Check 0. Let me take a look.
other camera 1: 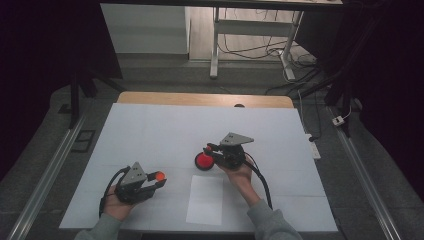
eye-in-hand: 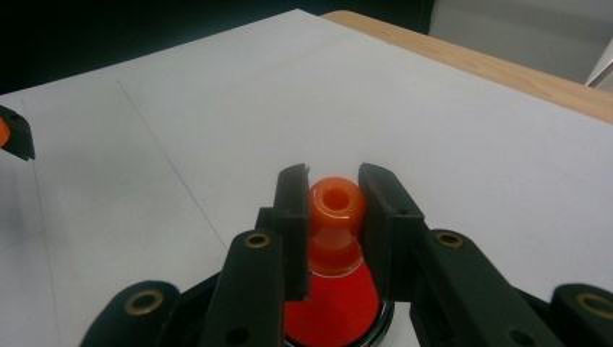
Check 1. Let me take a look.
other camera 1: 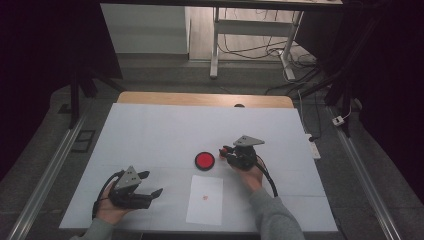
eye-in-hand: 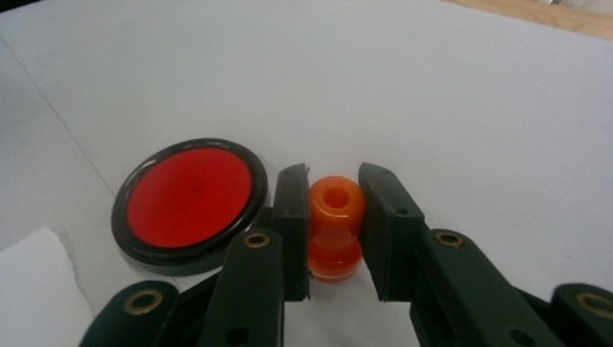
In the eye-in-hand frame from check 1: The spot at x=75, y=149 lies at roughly 18.5 centimetres from the camera.
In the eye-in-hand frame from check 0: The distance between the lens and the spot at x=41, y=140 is 28.4 centimetres.
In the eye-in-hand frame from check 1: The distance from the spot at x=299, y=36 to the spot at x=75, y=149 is 17.8 centimetres.
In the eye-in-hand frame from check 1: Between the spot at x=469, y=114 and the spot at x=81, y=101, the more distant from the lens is the spot at x=81, y=101.
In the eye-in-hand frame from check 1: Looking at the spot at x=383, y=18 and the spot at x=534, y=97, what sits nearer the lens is the spot at x=534, y=97.
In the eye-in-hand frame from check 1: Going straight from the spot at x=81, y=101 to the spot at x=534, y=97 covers 29.3 centimetres.
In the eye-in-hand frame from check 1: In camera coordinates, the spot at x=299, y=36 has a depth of 25.5 centimetres.
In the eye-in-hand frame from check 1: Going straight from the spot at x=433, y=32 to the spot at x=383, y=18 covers 4.6 centimetres.
